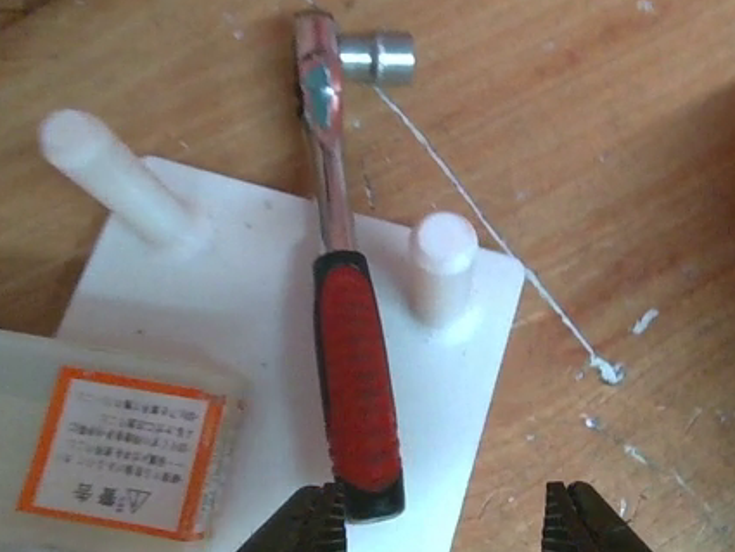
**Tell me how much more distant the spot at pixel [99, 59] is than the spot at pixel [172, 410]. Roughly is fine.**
69 millimeters

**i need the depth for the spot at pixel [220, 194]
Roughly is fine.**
201 millimeters

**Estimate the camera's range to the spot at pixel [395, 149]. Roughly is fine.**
217 millimeters

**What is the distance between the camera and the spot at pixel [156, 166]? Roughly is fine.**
206 millimeters

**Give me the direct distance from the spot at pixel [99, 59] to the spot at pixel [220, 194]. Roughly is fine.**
77 millimeters

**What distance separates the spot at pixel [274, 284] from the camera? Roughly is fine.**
192 millimeters

